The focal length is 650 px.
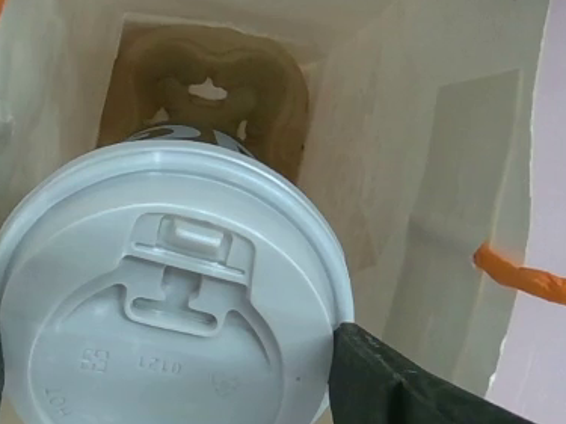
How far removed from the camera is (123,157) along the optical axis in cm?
13.3

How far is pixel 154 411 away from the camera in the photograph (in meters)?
0.140

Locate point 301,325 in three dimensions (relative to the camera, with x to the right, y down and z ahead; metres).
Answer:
(0.003, 0.024, 0.136)

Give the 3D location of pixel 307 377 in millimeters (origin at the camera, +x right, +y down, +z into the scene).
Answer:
(5, 36, 140)

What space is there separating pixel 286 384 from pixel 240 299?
22mm

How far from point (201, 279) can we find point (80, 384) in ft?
0.120

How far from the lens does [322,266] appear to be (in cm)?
14.2

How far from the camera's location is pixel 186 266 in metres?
0.127

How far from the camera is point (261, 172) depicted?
136 mm

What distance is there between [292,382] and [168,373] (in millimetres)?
27

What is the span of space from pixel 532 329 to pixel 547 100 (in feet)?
0.712

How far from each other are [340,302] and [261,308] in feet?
0.064

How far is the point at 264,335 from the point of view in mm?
136

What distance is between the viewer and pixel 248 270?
0.131 m

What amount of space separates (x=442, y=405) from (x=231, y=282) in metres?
0.052

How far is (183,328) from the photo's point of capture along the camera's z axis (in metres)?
0.133

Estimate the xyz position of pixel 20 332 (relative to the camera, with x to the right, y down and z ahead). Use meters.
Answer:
(-0.056, 0.026, 0.130)

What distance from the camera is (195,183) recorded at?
0.132 metres
